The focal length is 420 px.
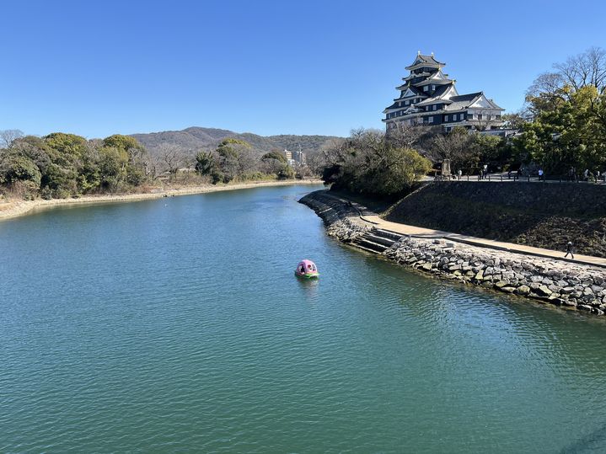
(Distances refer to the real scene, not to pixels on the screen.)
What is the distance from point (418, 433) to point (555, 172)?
2994 cm

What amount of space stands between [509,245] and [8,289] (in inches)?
1172

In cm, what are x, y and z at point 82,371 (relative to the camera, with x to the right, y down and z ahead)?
(-778, 508, 1483)

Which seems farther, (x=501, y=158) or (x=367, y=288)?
(x=501, y=158)

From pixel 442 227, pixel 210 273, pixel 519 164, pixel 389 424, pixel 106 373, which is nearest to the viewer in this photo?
pixel 389 424

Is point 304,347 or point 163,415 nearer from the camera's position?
point 163,415

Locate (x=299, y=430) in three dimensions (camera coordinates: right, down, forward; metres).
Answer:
(-0.09, 5.57, 11.48)

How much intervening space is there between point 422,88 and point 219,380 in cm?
6897

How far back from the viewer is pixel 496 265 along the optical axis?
920 inches

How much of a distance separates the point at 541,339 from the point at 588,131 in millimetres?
18374

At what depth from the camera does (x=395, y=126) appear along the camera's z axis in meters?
71.4

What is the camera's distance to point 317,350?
1611cm

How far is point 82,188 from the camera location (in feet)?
247

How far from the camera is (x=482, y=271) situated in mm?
23536

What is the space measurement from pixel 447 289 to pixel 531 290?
13.1 feet

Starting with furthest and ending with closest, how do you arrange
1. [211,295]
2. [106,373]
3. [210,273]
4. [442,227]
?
[442,227] > [210,273] > [211,295] > [106,373]

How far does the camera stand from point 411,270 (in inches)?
1045

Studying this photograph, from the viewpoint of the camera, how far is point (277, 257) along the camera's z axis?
1228 inches

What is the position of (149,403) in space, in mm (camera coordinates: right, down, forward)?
(-4665, 5359, 12794)

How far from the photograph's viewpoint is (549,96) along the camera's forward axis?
48657mm

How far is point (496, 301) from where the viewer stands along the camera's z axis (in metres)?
20.7

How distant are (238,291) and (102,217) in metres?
38.9

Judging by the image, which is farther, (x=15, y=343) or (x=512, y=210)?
(x=512, y=210)
